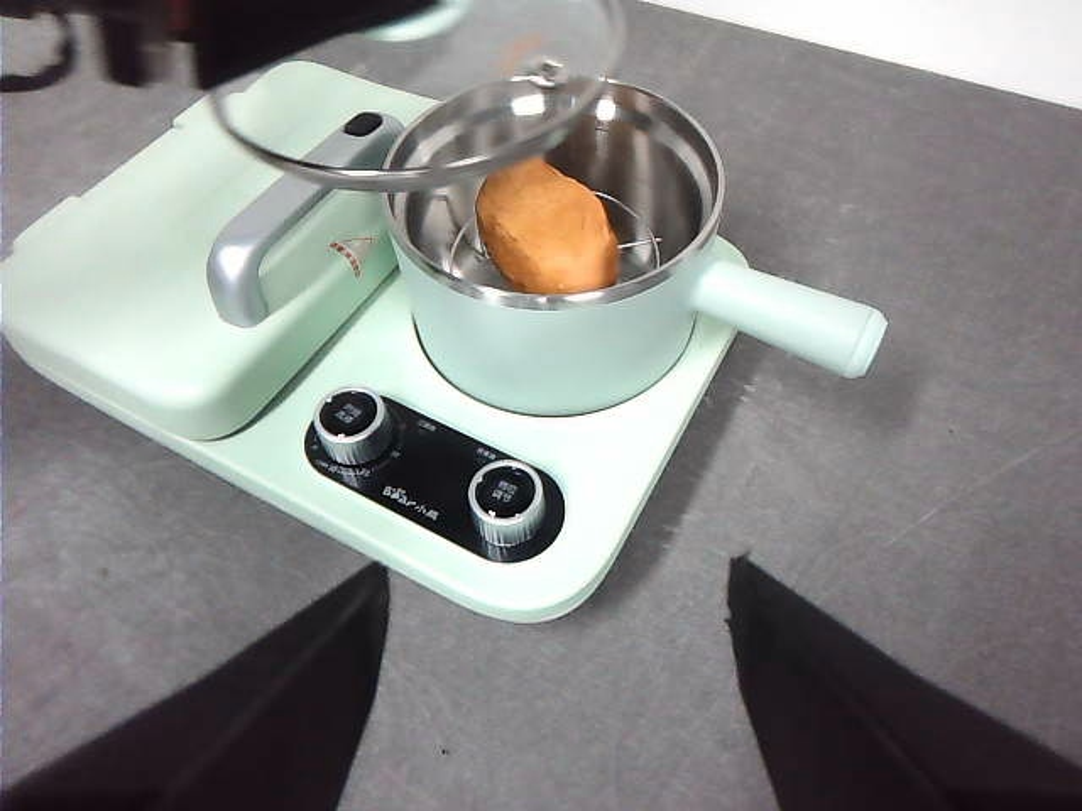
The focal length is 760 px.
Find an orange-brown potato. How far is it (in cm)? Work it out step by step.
Pixel: (543, 223)
Opposite edges: (489, 253), (602, 208)
Size in the image = sqrt((602 - 489)^2 + (253 - 208)^2) = 122 px
Real size: about 5.6 cm
Depth = focal length * real size / size in the image = 760 * 5.6 / 122 = 34.9 cm
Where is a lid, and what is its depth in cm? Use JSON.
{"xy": [445, 51], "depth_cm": 67.7}
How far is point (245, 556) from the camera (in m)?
0.40
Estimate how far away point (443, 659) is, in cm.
36.6
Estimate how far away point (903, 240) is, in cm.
53.0
